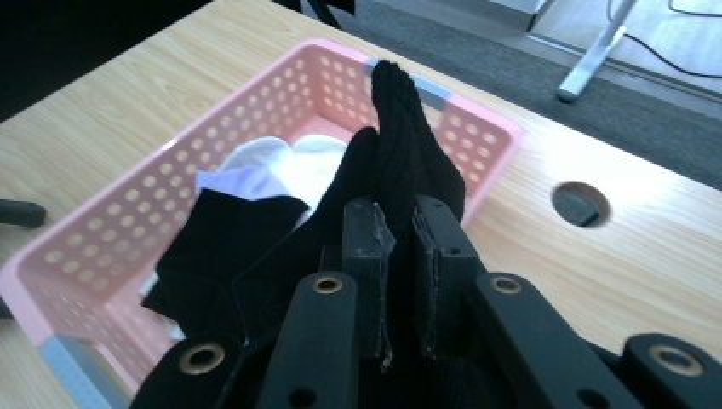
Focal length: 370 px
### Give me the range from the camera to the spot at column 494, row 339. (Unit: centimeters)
Along the camera's viewing axis, the spot at column 494, row 339 is 6.0 cm out.

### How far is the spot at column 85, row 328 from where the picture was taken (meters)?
The z-distance from the camera to the spot at column 85, row 328 is 0.230 m.

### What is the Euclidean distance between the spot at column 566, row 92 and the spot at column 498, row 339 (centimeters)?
From the spot at column 566, row 92 to the spot at column 498, row 339 it is 140.1 cm.

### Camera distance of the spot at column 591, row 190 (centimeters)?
Along the camera's viewing axis, the spot at column 591, row 190 is 33.7 cm out.

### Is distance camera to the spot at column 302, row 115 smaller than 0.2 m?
Nope

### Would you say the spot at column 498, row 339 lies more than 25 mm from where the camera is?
Yep

